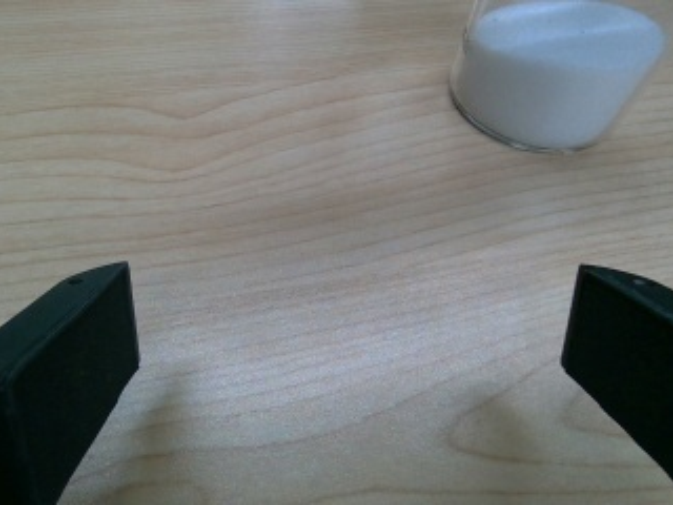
From the camera, how far is the spot at pixel (x=514, y=468) (inches)? No need to be exact. Number only.
Answer:
4
Which is farther from the spot the photo was taken from, the spot at pixel (x=112, y=211) or the spot at pixel (x=261, y=81)?
Answer:
spot at pixel (x=261, y=81)
Let me know the depth of the spot at pixel (x=619, y=99). (in inches) No need to be exact. Number only.
Answer:
6
Give the depth of the spot at pixel (x=358, y=106) relative to the camera. (in inches) No need to be exact. Number only.
Answer:
6
How much distance lies between the spot at pixel (x=76, y=156) and the spot at pixel (x=112, y=211), point to point (inches)? No need to be exact. Number only.
Answer:
1
